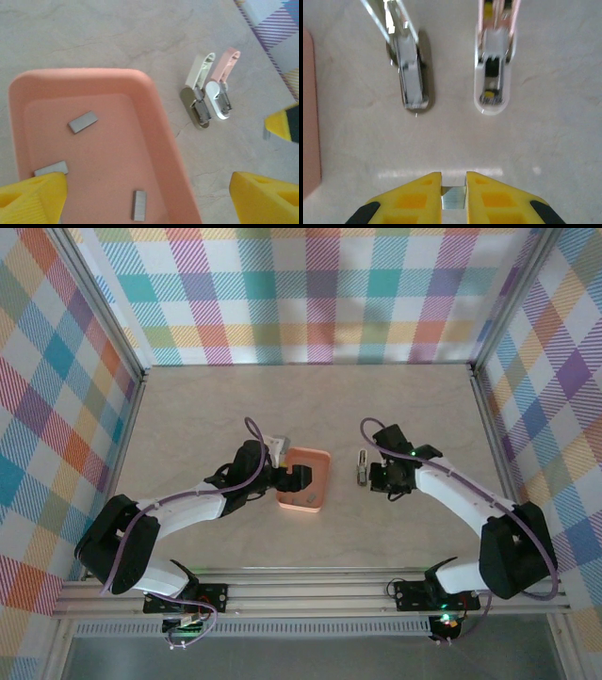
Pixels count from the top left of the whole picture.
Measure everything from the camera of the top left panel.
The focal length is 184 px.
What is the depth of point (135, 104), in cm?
22.6
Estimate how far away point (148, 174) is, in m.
0.204
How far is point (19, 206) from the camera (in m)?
0.061
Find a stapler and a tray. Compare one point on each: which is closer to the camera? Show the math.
Stapler: at (212, 88), depth ≈ 30.1 cm
Tray: at (161, 140), depth ≈ 19.5 cm
Comparison: 19.5 < 30.1
Closer: tray
